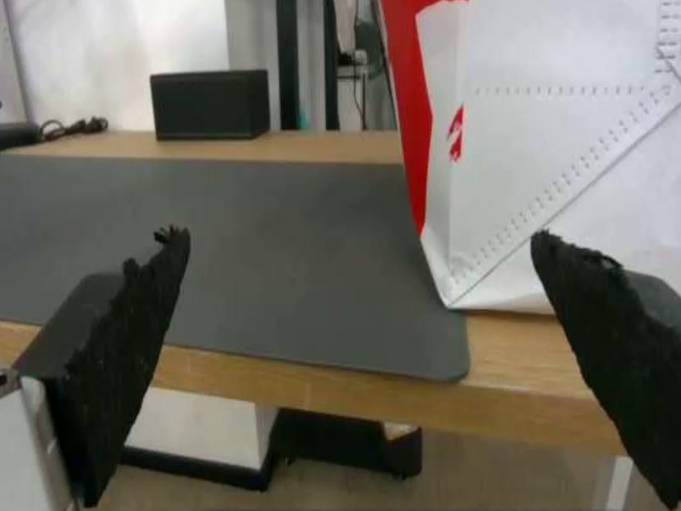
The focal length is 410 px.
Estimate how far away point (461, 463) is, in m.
1.29
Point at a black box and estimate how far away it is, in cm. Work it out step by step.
Pixel: (200, 104)
Edges: (154, 108), (269, 103)
Size in the image = sqrt((269 - 154)^2 + (108 - 103)^2) = 115 px
Real size: about 22.4 cm
Distance = focal length * real size / size in the image = 410 * 22.4 / 115 = 79.9 cm
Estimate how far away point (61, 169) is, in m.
0.65
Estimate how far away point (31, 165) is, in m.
0.68
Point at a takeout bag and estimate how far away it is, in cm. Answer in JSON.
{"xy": [561, 66], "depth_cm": 20.7}
